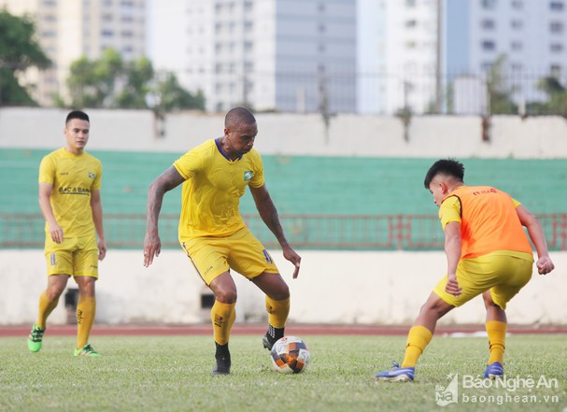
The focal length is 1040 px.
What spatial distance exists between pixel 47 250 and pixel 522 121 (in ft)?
65.4

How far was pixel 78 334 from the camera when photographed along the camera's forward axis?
11234 mm

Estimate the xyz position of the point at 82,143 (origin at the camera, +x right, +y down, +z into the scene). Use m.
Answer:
(-2.16, -0.67, 11.26)

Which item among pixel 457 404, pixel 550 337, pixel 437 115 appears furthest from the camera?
pixel 437 115

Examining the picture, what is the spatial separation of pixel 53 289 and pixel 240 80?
19.1 metres

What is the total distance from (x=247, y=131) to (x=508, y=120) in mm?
21401

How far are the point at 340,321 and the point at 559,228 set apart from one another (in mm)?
5068

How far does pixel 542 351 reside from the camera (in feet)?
39.1

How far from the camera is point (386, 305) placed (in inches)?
817

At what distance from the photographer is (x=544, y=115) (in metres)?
28.9

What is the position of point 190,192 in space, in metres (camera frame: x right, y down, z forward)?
(-0.80, -0.11, 8.98)

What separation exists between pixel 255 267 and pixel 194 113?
20.1m

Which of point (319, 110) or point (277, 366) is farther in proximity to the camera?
point (319, 110)

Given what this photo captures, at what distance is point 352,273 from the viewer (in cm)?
2091

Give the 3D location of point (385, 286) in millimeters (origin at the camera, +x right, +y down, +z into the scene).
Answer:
(2027, 1600, 20797)

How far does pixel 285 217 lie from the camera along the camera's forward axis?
831 inches

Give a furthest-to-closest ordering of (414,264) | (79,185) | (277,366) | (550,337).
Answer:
1. (414,264)
2. (550,337)
3. (79,185)
4. (277,366)

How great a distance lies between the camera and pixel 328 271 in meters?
20.9

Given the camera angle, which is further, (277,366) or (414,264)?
(414,264)

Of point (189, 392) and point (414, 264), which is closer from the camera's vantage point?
point (189, 392)

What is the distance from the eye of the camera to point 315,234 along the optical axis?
2223cm

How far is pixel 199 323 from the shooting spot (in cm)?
2067

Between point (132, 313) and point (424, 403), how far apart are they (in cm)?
1443
